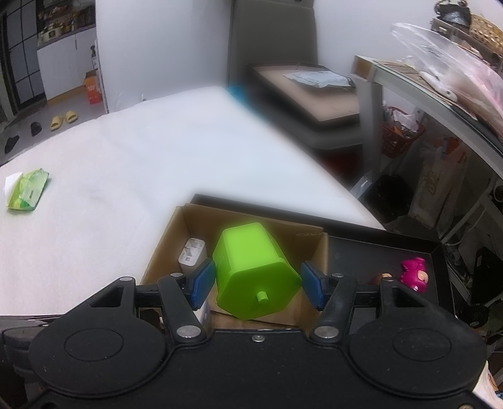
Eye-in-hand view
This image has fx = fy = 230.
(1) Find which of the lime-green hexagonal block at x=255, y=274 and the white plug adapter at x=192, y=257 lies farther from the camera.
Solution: the white plug adapter
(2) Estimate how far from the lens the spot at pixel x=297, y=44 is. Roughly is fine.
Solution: about 75 centimeters
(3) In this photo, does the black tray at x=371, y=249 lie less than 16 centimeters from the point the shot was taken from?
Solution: nope
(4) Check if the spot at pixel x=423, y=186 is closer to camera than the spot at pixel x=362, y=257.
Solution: nope
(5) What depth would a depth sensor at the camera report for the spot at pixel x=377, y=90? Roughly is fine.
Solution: about 34 centimeters
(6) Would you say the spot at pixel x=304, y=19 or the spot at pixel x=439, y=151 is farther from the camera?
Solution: the spot at pixel x=304, y=19
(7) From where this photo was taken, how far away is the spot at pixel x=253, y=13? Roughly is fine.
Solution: about 60 centimeters
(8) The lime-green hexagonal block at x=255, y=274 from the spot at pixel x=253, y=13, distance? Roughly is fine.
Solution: about 85 centimeters
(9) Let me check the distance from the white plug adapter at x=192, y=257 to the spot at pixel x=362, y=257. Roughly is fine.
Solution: about 23 centimeters
